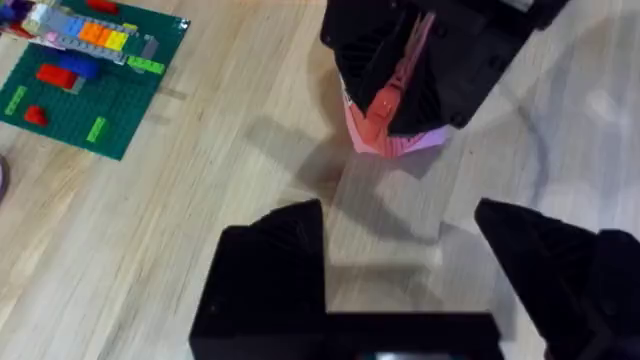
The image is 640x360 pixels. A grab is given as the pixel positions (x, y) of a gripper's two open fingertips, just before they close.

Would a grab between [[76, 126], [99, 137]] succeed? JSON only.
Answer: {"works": false, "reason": "finger_hits_object"}

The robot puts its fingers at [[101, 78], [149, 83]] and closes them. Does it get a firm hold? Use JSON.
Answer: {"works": false, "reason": "misses"}

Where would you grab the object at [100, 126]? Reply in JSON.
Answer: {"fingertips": [[98, 151], [106, 116]]}

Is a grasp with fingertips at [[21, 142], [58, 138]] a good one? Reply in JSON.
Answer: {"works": false, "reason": "misses"}

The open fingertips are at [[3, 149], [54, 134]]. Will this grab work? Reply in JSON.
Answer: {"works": false, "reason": "misses"}

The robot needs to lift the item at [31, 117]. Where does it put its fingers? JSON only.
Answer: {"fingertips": [[21, 123], [58, 113]]}

